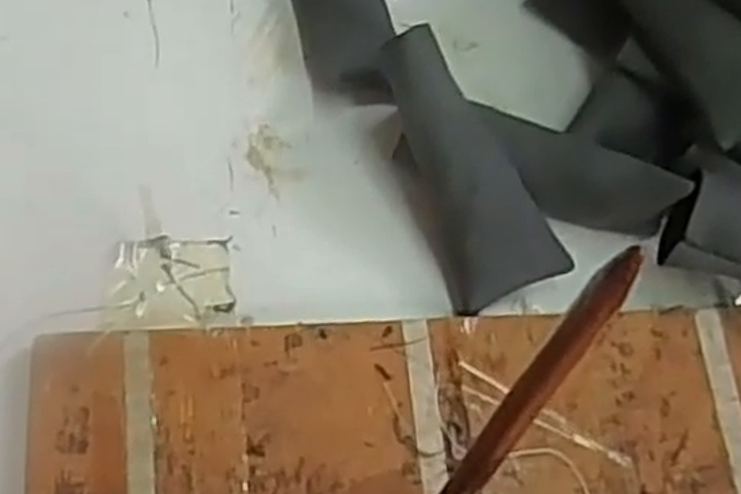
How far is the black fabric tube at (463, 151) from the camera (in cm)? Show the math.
Opposite edges: (401, 34), (516, 291)
Physical size: about 10.7 cm
Size in pixels = sqrt((516 - 401)^2 + (291 - 34)^2) = 282 px
Focal length: about 970 px
Distance from the camera = focal length * physical size / size in pixels = 970 * 10.7 / 282 = 36.8 cm
